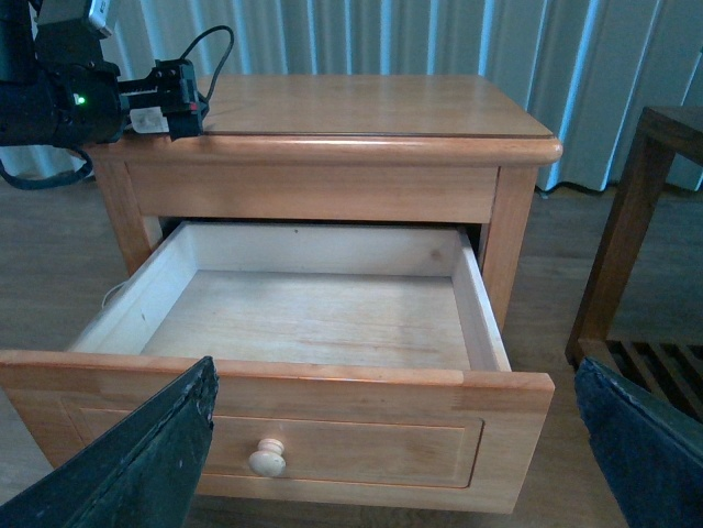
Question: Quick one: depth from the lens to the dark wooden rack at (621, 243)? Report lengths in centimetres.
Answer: 69 centimetres

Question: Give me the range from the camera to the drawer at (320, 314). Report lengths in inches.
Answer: 19 inches

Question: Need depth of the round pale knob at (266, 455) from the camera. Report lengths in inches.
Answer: 12 inches

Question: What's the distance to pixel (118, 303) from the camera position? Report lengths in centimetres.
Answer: 40 centimetres

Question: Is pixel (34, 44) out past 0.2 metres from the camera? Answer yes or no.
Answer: yes

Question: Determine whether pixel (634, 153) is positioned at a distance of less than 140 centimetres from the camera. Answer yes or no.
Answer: yes

